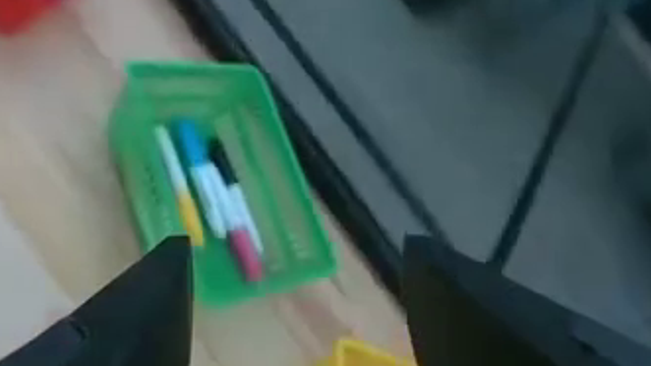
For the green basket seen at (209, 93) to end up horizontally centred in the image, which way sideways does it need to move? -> right
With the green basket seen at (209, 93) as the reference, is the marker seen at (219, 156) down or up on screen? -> down
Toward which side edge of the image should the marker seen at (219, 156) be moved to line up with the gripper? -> right
